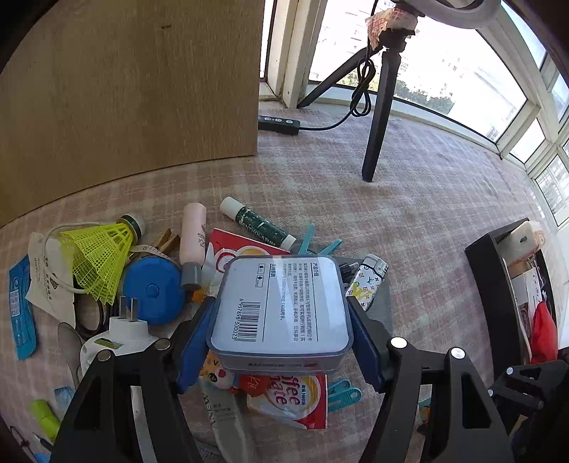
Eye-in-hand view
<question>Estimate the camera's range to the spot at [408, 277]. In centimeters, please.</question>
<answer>17.8 cm</answer>
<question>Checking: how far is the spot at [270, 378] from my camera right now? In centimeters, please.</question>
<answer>11.3 cm</answer>
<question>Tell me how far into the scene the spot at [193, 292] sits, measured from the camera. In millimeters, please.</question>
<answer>142 mm</answer>
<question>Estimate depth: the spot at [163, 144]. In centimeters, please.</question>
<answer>17.7 cm</answer>
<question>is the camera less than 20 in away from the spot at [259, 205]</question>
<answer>Yes</answer>
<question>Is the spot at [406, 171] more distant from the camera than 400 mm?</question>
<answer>No</answer>
